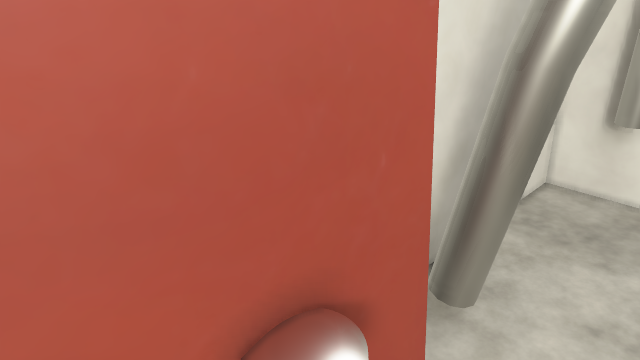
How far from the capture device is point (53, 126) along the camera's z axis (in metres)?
0.20

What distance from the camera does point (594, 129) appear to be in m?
2.27

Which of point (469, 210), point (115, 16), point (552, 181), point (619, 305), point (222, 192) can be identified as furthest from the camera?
point (552, 181)

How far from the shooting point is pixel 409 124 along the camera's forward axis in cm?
37.3

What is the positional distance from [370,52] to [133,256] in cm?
22.0

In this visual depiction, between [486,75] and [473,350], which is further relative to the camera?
[486,75]

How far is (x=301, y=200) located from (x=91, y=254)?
0.476ft

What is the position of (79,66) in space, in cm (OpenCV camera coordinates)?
(-11.6, -5.5, 19.7)

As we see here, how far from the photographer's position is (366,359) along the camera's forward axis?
0.31 meters

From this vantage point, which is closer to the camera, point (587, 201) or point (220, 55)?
point (220, 55)

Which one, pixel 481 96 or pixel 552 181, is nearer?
pixel 481 96

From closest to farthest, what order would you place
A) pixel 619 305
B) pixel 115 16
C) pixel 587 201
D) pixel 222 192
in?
pixel 115 16 < pixel 222 192 < pixel 619 305 < pixel 587 201

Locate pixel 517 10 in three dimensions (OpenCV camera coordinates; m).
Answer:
(0.865, -0.742, 1.791)

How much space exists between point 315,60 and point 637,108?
220.9 cm

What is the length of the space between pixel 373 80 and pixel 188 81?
0.15 meters

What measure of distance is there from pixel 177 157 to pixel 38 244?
82 mm

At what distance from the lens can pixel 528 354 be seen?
1.44 metres

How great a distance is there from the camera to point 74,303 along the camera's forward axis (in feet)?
0.75

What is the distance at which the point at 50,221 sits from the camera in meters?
0.21

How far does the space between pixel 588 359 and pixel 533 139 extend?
0.86 m

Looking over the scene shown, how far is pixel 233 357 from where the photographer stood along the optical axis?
0.32 metres

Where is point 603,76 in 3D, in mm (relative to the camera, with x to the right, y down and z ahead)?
(1489, -544, 2149)

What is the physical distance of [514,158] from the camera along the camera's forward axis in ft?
3.72
